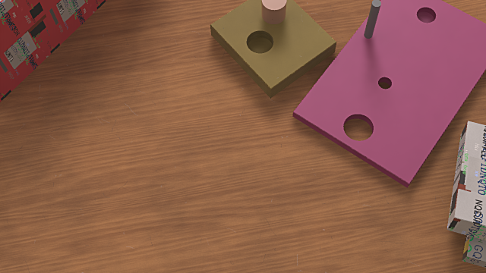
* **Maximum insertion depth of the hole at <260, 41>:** 1.1 centimeters
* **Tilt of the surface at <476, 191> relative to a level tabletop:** 10°
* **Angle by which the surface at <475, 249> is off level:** 0°
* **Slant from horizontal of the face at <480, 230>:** 80°
